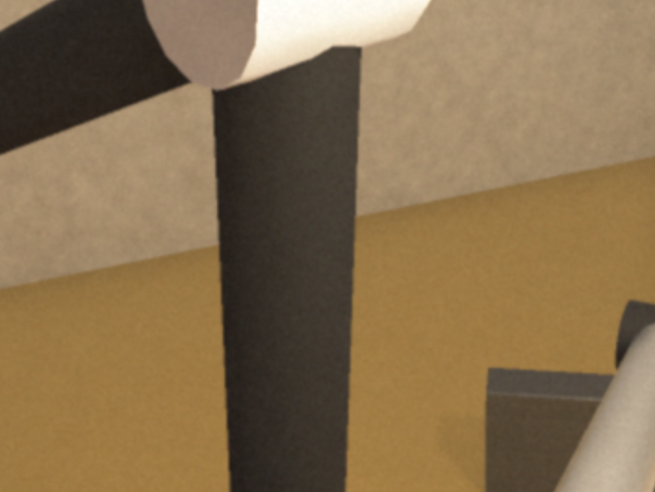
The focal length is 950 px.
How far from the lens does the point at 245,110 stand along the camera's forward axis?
43.1cm

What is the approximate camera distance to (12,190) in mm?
2768

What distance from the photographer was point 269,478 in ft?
1.779

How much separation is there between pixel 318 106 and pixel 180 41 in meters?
0.068

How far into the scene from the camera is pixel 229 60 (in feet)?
1.300

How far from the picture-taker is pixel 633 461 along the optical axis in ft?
1.602

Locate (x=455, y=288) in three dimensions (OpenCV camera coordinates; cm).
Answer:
(36.1, 11.9, 270.0)

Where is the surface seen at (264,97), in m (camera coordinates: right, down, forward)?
(-0.028, -0.066, 0.423)

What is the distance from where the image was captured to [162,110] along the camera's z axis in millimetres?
2820

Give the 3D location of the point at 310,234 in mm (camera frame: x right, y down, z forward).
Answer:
(-8, -6, 463)

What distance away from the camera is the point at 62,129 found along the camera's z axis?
1.864ft

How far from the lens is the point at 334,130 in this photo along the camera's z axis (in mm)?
441

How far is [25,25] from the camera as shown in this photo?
53.0 cm
